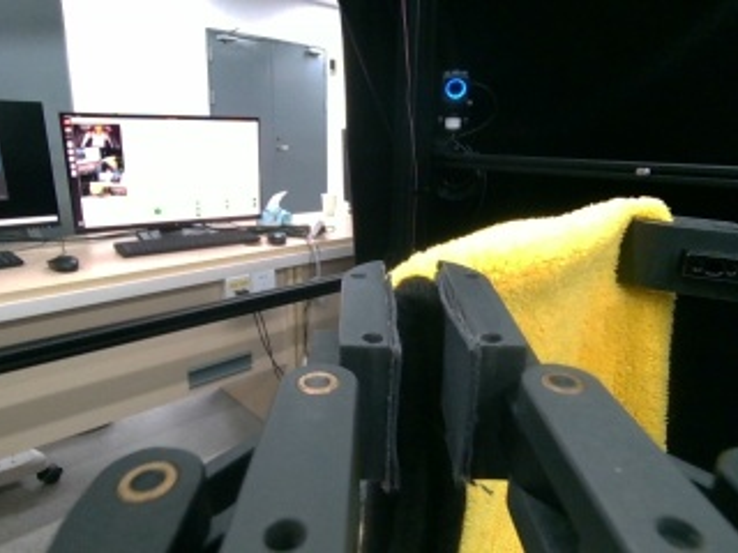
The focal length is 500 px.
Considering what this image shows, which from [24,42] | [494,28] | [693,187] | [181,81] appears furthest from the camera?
[181,81]

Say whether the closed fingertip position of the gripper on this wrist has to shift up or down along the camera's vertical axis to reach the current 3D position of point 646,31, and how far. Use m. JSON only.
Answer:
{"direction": "up", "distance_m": 0.524}

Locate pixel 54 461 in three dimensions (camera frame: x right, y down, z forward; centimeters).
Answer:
(-107.6, 63.4, 167.7)

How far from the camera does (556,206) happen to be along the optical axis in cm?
129.2

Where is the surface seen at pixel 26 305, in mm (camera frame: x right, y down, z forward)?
(-782, 66, 1121)

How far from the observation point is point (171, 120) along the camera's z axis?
1.595m

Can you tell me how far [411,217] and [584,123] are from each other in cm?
50.9

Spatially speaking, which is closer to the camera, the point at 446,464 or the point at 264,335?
the point at 446,464

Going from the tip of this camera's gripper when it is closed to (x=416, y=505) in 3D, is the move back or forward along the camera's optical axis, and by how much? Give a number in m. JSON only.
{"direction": "back", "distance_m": 0.025}

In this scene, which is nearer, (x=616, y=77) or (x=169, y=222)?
(x=616, y=77)

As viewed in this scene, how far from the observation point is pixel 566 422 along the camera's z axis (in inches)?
2.47

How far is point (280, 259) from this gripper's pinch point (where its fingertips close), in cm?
149.2

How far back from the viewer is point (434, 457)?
90mm

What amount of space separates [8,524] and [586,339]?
5.937 ft

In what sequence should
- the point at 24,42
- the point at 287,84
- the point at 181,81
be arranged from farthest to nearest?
the point at 287,84, the point at 181,81, the point at 24,42

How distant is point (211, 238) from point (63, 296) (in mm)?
535

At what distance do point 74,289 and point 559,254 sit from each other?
4.247 feet

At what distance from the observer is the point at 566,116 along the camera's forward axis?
48.12 inches

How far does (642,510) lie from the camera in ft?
0.153

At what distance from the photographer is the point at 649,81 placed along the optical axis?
1069 millimetres

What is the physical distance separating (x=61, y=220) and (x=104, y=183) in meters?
0.175

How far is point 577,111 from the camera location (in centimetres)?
119.8

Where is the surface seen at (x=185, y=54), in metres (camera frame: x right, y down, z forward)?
(-1.351, -1.639, 3.642)

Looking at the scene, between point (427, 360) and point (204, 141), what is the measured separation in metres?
1.739

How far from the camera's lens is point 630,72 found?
1.092m

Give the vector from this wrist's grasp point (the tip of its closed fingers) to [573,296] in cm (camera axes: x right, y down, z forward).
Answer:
(6.0, -0.1, 5.4)

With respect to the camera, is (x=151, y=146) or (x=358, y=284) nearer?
(x=358, y=284)
